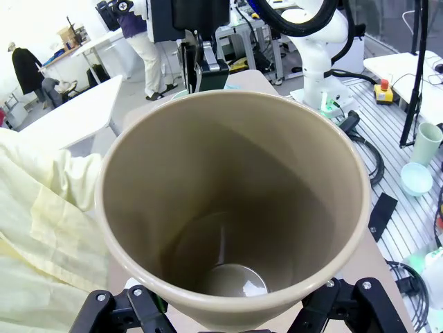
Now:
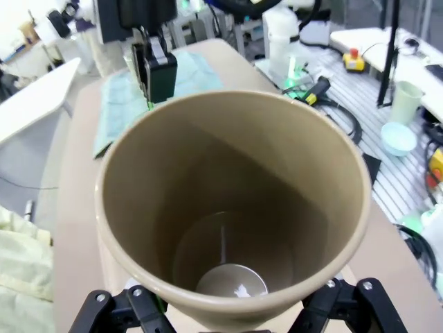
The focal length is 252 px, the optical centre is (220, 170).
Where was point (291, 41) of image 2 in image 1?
[324, 76]
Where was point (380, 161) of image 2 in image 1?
[397, 200]
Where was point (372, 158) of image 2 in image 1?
[390, 198]
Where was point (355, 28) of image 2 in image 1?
[391, 39]
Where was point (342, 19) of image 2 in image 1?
[378, 31]
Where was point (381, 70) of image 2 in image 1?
[408, 104]
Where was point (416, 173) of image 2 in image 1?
[429, 212]
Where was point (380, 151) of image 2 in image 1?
[399, 190]
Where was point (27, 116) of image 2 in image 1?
[73, 133]
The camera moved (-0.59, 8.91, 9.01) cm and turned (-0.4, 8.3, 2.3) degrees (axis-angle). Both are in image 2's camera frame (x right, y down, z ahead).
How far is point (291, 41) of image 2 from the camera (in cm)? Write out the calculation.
In image 1: (324, 76)
Lens distortion: too large to triangulate
Depth: about 78.2 cm
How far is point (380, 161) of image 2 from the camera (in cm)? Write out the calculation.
In image 1: (397, 200)
Lens distortion: too large to triangulate
Depth: about 57.6 cm
